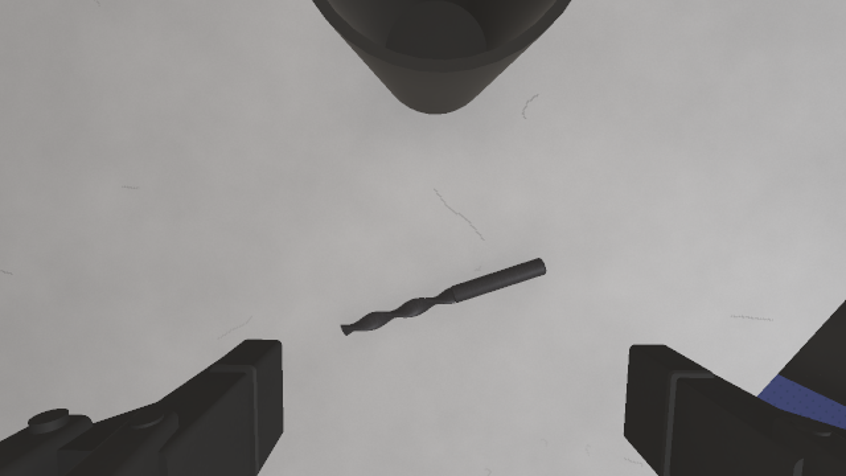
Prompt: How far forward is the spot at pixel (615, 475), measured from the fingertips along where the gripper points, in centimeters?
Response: 8.1 centimeters

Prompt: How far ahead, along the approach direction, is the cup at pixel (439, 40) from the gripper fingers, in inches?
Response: 3.2 inches

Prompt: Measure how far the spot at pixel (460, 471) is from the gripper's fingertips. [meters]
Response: 0.119 meters

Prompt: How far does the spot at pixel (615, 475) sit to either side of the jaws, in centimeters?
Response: right by 8.8 centimeters

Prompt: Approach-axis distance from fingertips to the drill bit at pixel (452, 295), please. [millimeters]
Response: 76 millimeters

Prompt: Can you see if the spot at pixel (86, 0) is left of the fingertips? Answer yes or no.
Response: yes

